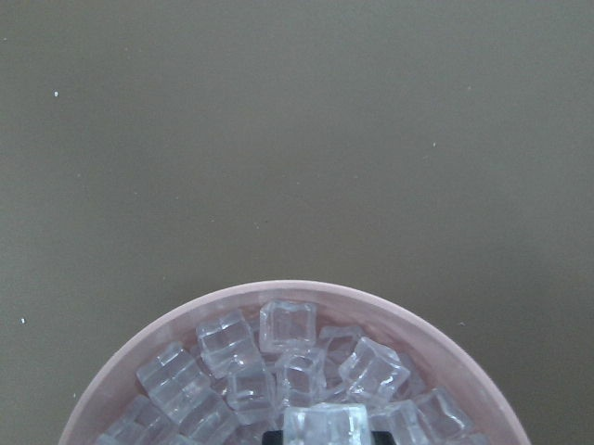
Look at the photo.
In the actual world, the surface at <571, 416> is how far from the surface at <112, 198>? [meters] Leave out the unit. 0.311
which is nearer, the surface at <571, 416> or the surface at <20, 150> surface at <571, 416>
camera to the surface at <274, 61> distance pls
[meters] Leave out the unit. 0.286
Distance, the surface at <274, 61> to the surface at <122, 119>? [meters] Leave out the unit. 0.110
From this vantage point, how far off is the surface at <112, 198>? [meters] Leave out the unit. 0.287
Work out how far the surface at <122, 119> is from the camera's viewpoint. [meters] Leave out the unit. 0.292
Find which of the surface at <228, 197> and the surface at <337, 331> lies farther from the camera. surface at <228, 197>
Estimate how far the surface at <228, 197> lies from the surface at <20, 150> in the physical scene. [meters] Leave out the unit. 0.151
